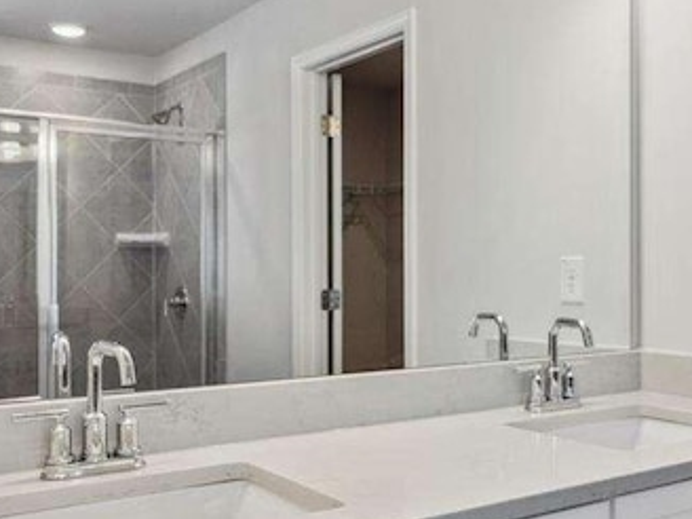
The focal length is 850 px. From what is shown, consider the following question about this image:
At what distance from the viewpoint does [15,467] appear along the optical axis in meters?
1.25

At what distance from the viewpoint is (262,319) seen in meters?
1.51

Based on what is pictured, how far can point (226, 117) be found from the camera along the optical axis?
1.49 m

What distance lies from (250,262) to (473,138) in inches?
23.7

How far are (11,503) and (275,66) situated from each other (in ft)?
2.80

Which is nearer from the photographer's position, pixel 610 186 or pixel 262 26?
pixel 262 26

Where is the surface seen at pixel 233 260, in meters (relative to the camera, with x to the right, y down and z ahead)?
(-0.19, 0.00, 1.48)

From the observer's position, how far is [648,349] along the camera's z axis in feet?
6.29

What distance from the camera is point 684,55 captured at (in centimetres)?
184

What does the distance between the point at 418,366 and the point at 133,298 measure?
1.91 feet

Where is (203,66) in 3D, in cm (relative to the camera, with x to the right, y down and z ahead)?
(-24, -33, 147)

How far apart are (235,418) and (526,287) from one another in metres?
0.76

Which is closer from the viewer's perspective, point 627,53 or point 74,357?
point 74,357

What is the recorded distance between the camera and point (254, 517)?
121 cm

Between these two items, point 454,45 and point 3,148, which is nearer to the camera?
point 3,148

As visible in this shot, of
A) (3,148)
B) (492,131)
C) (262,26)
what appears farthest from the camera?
(492,131)

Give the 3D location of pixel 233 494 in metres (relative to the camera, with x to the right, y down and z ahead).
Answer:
(-0.17, 0.35, 1.25)

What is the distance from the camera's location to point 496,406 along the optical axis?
1734 millimetres

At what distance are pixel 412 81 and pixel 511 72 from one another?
285 millimetres

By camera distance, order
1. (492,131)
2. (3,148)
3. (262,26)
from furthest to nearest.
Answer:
(492,131)
(262,26)
(3,148)

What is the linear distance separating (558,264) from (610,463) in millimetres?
720

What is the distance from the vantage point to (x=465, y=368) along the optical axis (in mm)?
1712

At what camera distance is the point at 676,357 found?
6.06 ft
